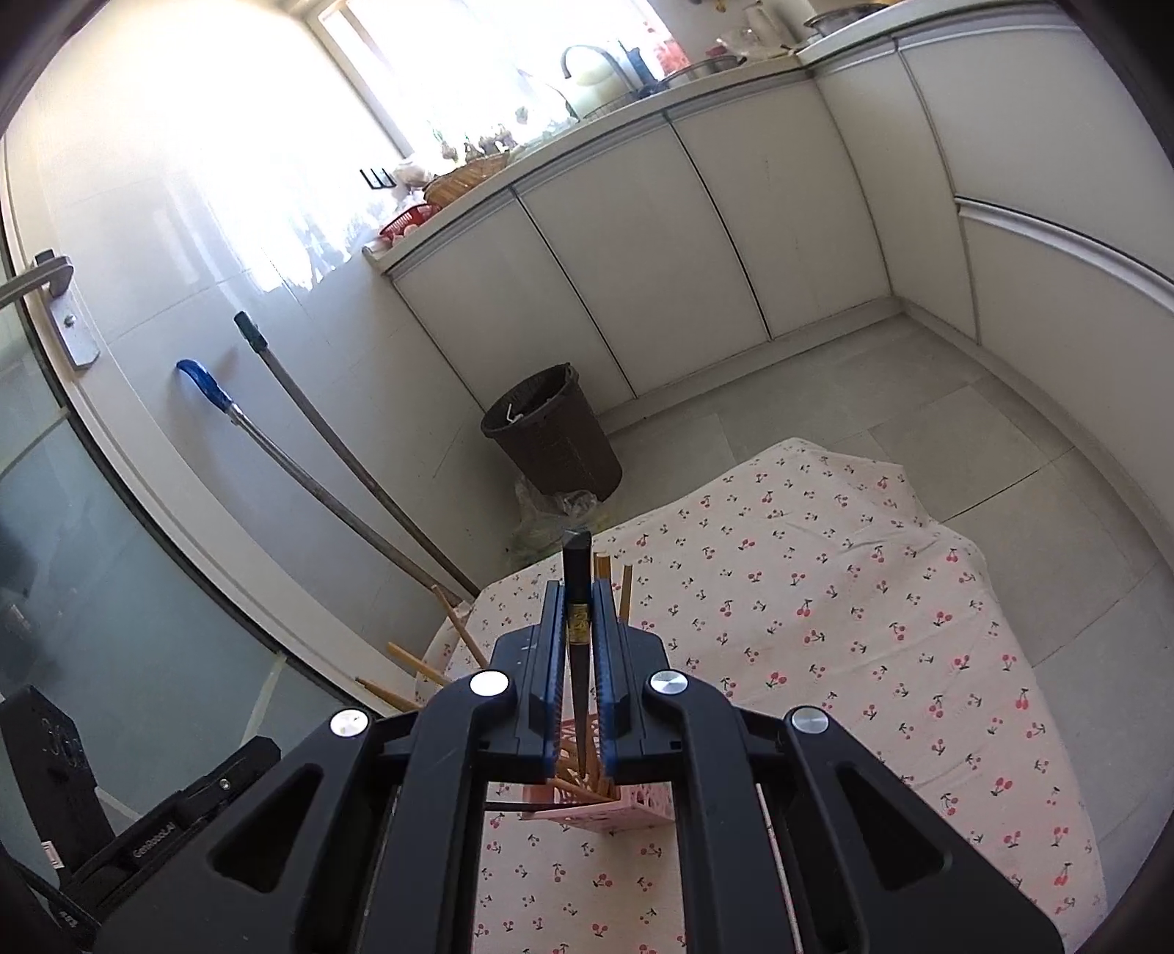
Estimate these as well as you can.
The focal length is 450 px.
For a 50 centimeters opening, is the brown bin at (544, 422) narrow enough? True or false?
True.
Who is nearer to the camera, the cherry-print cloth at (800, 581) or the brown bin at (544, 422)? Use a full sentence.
Depth-wise, of the cherry-print cloth at (800, 581) and the brown bin at (544, 422), the nearer is the cherry-print cloth.
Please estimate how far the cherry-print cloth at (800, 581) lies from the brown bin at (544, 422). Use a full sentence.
The real-world distance between the cherry-print cloth at (800, 581) and the brown bin at (544, 422) is approximately 67.2 centimeters.
